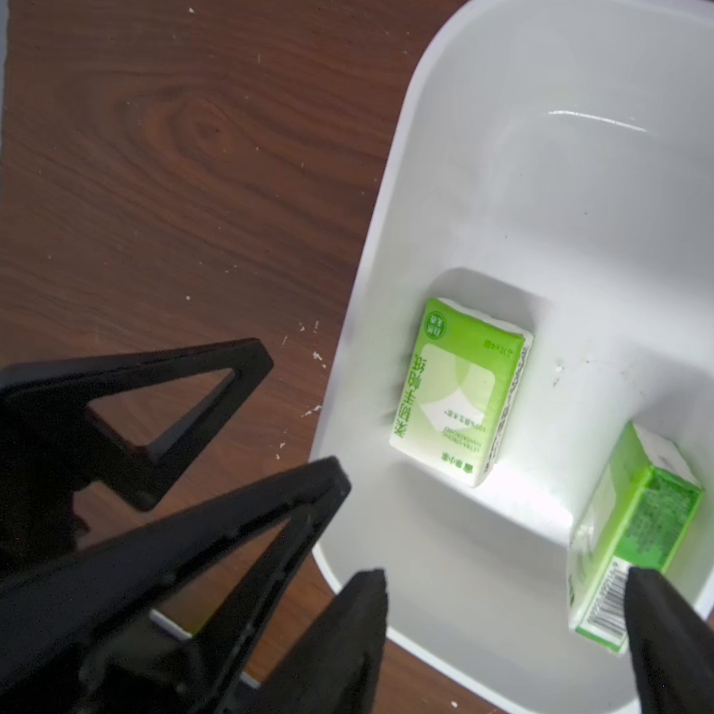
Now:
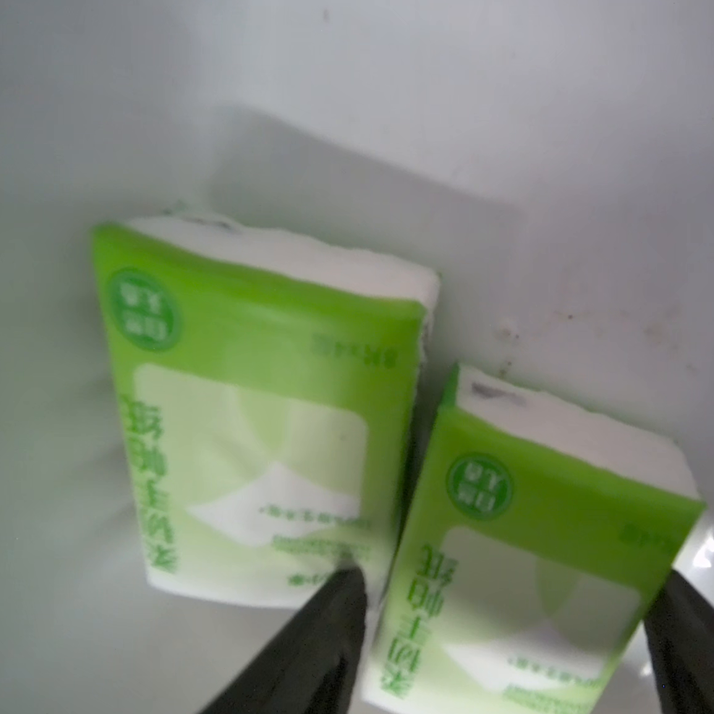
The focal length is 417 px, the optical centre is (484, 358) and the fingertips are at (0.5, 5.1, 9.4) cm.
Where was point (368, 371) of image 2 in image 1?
[500, 356]
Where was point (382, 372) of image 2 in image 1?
[504, 357]
